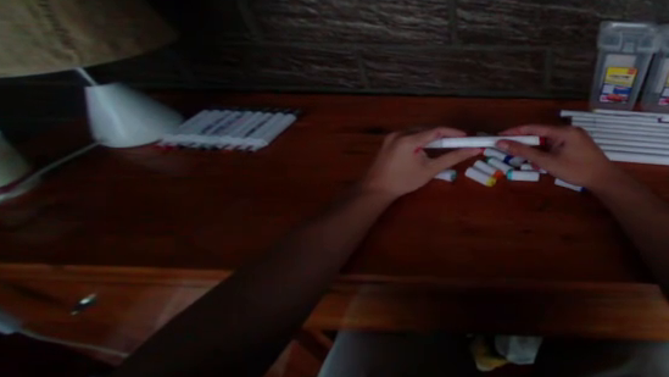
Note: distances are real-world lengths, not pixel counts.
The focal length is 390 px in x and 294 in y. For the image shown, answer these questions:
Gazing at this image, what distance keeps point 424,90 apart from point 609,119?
313 millimetres

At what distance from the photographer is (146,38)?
50.6 centimetres

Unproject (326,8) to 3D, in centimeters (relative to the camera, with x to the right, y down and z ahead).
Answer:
(-2.4, -34.0, 56.2)

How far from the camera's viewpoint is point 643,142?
390mm

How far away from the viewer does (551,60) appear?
492 millimetres

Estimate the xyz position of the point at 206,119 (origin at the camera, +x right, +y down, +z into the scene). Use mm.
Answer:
(-169, -134, 652)

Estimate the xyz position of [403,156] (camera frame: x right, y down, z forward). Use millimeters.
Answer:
(63, -39, 399)

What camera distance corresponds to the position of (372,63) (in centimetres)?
62.4

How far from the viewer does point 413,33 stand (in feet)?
1.799

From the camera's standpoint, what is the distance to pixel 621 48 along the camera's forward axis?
14.64 inches

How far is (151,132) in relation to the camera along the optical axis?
0.648 meters

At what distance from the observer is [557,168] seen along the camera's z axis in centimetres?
34.8

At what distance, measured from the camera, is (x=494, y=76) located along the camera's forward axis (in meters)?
0.556
